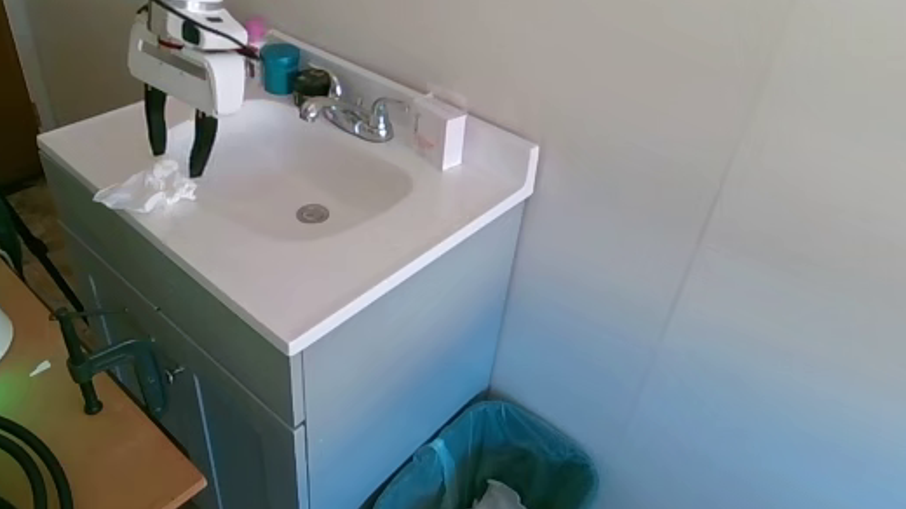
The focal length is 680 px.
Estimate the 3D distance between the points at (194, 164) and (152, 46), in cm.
16.0
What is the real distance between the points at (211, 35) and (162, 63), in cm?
11.7
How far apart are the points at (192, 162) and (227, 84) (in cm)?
12.8
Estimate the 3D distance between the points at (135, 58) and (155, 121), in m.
0.085
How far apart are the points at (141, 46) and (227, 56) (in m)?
0.160
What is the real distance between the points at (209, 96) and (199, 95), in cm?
2.1
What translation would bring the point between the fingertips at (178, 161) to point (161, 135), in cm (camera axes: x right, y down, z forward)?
-2.7, -3.6, 1.2
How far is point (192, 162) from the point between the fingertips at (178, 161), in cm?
4.9
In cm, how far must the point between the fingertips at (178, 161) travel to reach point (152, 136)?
5.1
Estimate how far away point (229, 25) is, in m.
0.808
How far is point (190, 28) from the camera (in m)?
0.784
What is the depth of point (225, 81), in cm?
79.9
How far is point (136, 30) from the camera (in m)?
0.880
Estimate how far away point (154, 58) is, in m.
0.869
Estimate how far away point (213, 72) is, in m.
0.789
